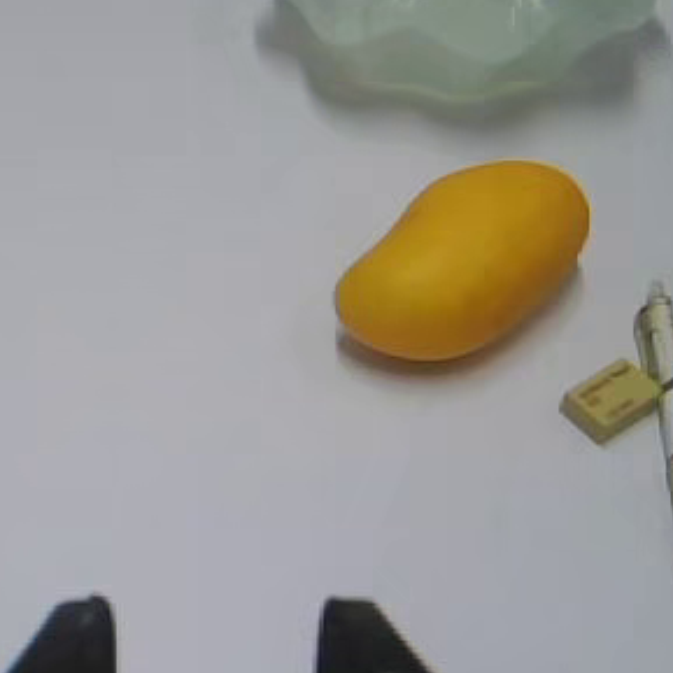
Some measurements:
Operator: I'm curious how long the eraser at (608,404) is. In m, please. No need to be exact.
Robot: 0.03 m.
Operator: Could you tell me whether the mango at (490,241) would fit into a gap 0.085 m wide? Write 1 for yes and 0 for no.
Robot: 1
Operator: What's the straight distance from the mango at (490,241) over to the eraser at (608,404)? In m, please. No need to be exact.
Robot: 0.08 m.
Operator: the eraser at (608,404), width
In m, please. No need to be exact.
Robot: 0.02 m.
Operator: please estimate depth for the mango at (490,241)
In m, please. No need to be exact.
Robot: 0.44 m.
